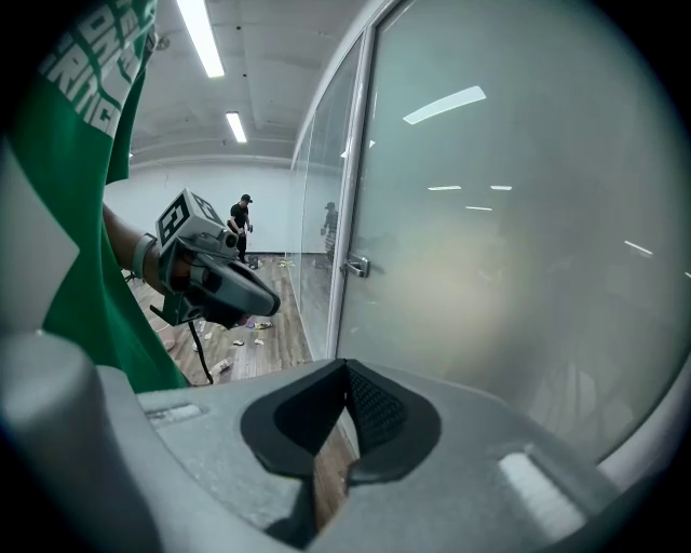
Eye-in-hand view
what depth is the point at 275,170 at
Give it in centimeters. about 375.5 cm
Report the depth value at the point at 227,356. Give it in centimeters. about 117.1 cm
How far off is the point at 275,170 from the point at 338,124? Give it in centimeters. about 410.5 cm
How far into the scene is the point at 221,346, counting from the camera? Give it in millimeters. about 1262 mm
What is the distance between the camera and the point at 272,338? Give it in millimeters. about 1524 mm
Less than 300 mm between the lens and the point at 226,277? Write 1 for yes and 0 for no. 1
